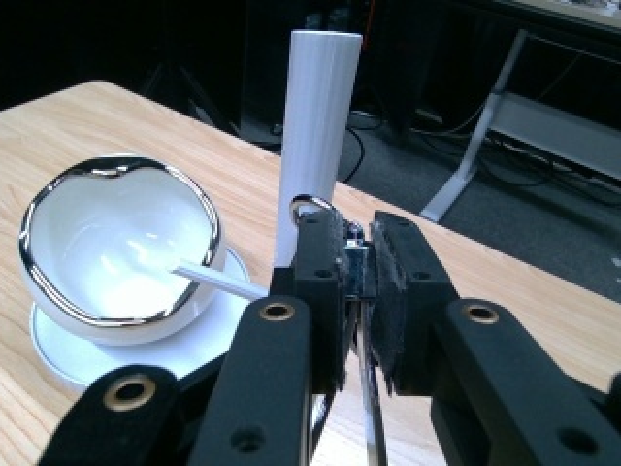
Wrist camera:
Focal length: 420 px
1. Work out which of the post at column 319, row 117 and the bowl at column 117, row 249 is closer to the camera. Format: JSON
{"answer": "post"}
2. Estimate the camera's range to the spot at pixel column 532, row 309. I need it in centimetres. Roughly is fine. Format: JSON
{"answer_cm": 39}
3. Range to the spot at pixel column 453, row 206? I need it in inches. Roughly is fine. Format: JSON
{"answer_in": 61}
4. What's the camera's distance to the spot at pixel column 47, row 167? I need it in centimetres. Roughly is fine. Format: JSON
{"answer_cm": 48}
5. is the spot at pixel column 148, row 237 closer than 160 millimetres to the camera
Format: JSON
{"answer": false}
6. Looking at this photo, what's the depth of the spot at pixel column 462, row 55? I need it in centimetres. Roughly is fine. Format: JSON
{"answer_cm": 174}
